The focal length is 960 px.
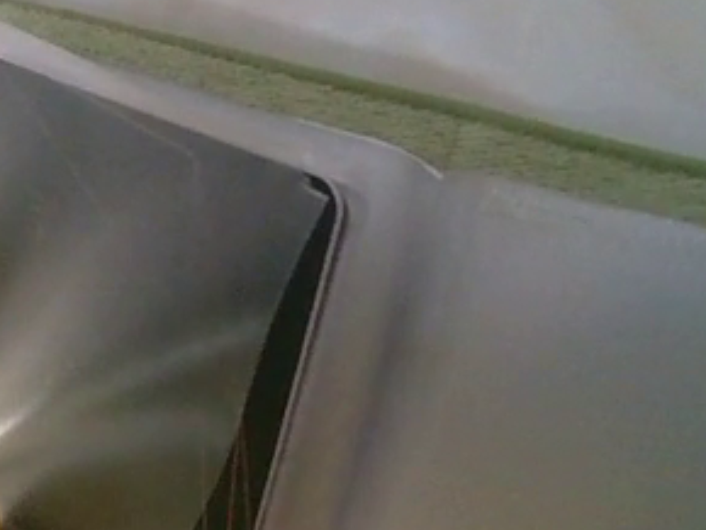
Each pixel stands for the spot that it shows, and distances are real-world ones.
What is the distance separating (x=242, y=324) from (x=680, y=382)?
43 millimetres

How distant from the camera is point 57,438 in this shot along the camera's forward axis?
0.384 ft

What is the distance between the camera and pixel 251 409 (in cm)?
10.2

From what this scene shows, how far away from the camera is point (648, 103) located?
0.288 ft

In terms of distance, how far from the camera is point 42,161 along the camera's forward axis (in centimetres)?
11.9

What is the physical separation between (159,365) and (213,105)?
0.031 metres

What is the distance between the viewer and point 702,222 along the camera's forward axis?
0.085 metres

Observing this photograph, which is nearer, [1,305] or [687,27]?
[687,27]

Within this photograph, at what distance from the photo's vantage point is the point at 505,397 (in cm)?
9.2

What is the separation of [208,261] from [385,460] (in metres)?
0.029

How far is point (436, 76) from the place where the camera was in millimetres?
97

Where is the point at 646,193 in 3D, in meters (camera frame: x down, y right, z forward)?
(-0.006, 0.025, 0.087)

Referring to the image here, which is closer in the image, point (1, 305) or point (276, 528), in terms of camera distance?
point (276, 528)

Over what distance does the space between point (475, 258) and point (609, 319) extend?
0.013 m

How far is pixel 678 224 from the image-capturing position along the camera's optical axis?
0.085m

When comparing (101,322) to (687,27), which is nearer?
(687,27)

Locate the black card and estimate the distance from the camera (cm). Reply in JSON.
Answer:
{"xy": [283, 395], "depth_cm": 10.0}

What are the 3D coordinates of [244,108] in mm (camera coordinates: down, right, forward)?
(-18, -12, 107)
